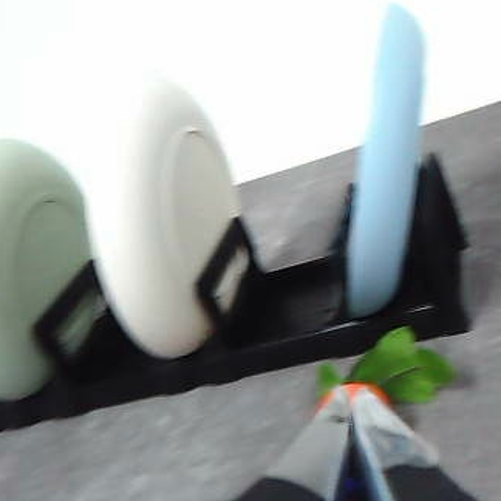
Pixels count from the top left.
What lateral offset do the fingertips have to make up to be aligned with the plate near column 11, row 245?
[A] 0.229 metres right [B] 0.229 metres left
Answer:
[B]
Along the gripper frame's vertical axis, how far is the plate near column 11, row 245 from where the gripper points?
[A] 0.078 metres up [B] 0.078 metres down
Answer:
[B]
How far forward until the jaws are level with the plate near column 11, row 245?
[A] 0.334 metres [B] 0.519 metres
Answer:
[A]
